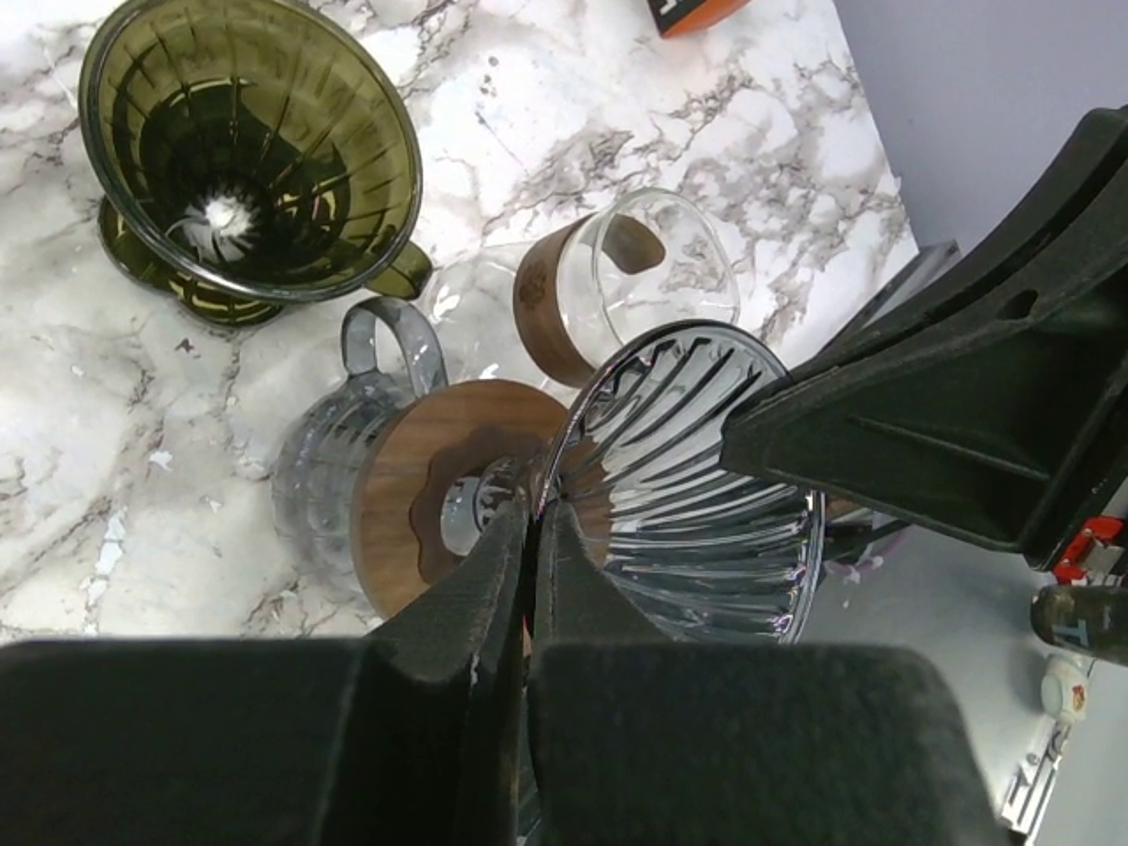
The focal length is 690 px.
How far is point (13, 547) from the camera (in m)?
0.247
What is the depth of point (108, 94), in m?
0.205
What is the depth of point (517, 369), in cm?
37.8
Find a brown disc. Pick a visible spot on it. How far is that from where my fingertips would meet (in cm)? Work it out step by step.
Where the fingertips would meet: at (538, 519), depth ~ 14.9 cm
Brown disc: at (467, 423), depth ~ 23.8 cm
Ahead = object depth - fingertip depth = 23.8 - 14.9 = 8.9 cm
Right of the fingertips ~ -2.8 cm
Down from the fingertips ~ -2.1 cm
Straight-line distance = sqrt(ahead**2 + right**2 + down**2) = sqrt(8.9**2 + (-2.8)**2 + (-2.1)**2) = 9.6 cm
